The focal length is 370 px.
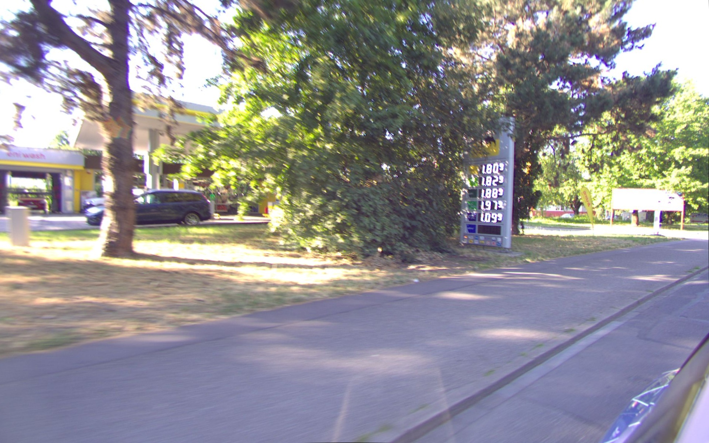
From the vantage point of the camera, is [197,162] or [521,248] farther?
[521,248]

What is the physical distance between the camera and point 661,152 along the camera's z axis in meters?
28.7

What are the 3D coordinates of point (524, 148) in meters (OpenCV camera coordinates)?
(6.81, -2.58, 14.26)

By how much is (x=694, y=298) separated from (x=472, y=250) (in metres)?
5.41

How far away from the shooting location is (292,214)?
9375 millimetres

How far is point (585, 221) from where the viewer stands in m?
34.5

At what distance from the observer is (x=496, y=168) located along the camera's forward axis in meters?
11.8

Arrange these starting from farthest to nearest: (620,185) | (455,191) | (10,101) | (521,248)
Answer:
(620,185), (455,191), (521,248), (10,101)

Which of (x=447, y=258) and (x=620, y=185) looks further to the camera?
(x=620, y=185)

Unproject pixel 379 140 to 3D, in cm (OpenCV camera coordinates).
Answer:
(74, -183, 903)

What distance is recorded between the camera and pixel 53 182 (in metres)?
26.3

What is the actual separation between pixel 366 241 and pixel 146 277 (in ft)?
16.4

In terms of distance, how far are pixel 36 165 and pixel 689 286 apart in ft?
105

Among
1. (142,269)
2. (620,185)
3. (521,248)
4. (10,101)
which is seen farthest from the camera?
(620,185)

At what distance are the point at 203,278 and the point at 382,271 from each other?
139 inches

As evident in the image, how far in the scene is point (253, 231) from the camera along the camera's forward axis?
43.6 feet

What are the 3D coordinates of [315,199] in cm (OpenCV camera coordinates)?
(-79, -41, 857)

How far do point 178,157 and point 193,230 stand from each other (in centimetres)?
286

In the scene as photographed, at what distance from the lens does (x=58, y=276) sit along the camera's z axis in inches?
246

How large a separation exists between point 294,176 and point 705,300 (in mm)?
8272

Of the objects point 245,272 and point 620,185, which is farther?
point 620,185

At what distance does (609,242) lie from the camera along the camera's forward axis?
14713 mm

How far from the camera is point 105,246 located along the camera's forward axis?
776 centimetres
